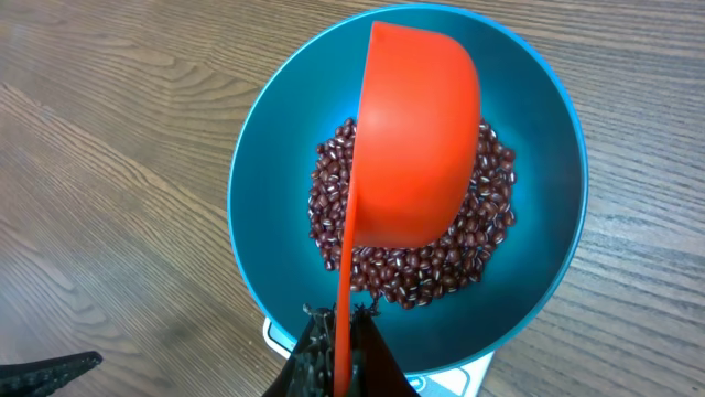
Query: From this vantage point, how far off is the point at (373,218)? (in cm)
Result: About 10.0 cm
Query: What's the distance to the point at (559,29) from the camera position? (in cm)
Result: About 23.2 cm
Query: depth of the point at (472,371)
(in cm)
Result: About 20.5 cm
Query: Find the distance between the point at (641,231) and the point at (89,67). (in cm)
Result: About 59.7 cm
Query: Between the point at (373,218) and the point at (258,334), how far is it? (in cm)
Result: About 23.7 cm
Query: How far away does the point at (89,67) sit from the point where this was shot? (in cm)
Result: About 46.1 cm
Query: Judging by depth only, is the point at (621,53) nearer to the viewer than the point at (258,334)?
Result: Yes
